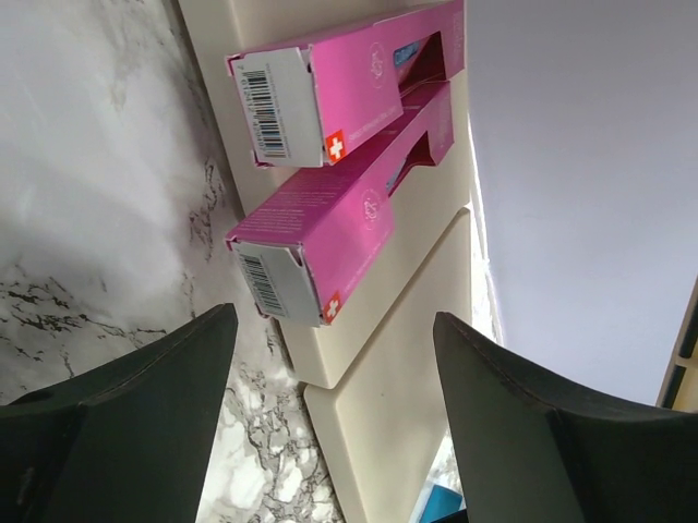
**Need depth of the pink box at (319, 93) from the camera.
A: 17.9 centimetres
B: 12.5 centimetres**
B

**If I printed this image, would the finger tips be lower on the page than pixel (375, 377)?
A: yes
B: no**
B

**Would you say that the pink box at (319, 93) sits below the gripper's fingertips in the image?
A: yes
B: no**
B

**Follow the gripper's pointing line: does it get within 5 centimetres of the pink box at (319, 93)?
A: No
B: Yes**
A

